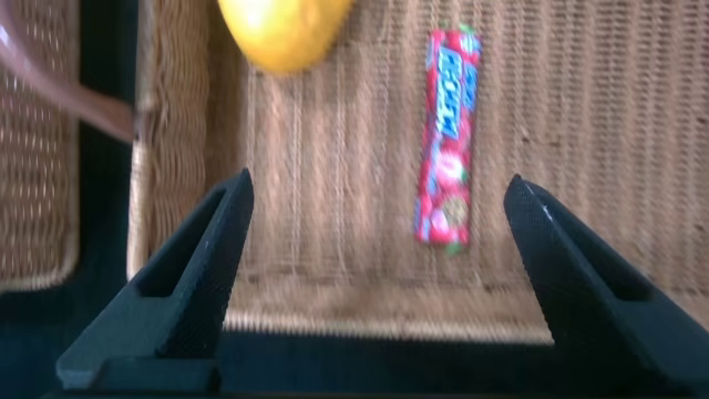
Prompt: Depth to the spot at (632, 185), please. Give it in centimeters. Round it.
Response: 23 centimetres.

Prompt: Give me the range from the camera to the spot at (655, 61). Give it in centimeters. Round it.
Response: I'd estimate 23 centimetres.

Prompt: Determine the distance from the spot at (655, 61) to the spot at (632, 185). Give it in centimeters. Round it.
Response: Somewhere around 8 centimetres.

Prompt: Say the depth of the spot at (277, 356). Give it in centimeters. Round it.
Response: Roughly 24 centimetres from the viewpoint.

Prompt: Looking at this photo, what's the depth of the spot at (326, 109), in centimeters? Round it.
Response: Roughly 23 centimetres from the viewpoint.

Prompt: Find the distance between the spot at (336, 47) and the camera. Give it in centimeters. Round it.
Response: Approximately 23 centimetres.

